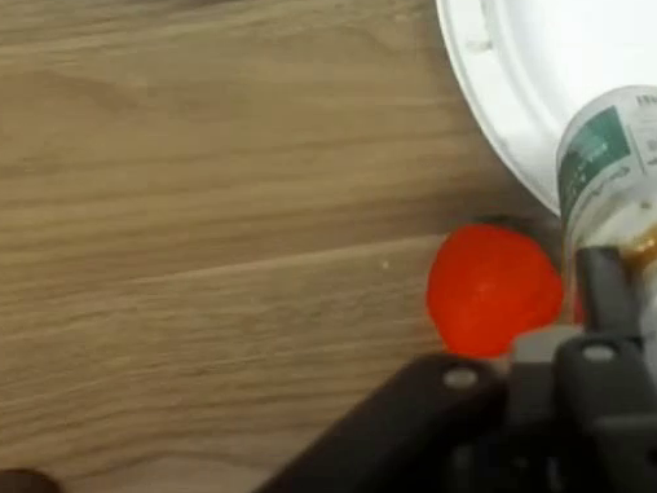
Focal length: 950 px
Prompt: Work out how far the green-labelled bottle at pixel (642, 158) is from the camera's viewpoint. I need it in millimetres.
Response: 179mm

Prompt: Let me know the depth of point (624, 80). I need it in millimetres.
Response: 308mm

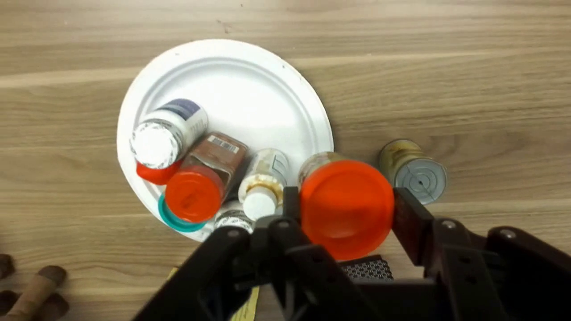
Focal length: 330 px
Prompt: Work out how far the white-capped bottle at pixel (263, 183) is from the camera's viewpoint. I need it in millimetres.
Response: 276mm

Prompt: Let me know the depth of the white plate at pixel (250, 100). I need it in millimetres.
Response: 329mm

